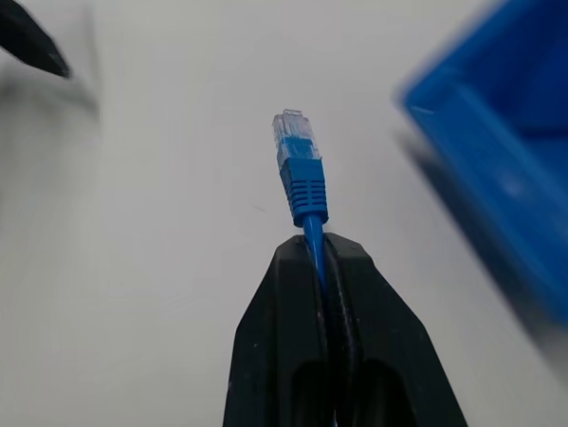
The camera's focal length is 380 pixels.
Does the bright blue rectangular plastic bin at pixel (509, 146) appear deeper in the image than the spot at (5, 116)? No.
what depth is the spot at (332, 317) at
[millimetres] Around 72 mm.
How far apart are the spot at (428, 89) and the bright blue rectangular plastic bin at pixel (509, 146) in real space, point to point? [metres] Around 0.045 m.
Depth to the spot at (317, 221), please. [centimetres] Around 9.7 cm.
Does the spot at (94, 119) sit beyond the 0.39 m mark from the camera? No.
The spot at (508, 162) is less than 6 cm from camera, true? No.
